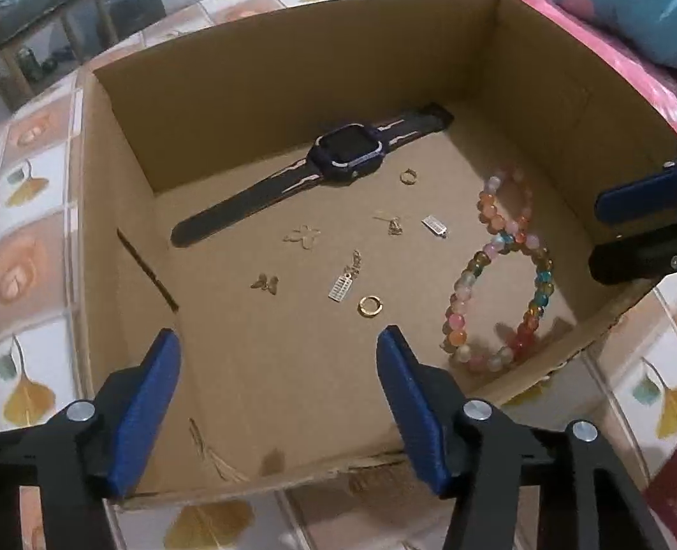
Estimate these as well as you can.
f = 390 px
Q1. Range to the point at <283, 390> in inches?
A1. 8.1in

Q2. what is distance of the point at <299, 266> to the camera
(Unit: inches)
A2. 9.5in

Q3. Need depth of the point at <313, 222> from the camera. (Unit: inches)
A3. 10.1in

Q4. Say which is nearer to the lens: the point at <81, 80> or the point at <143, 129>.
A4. the point at <143, 129>

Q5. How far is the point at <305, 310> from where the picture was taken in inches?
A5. 9.0in

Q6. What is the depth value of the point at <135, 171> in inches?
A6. 9.0in

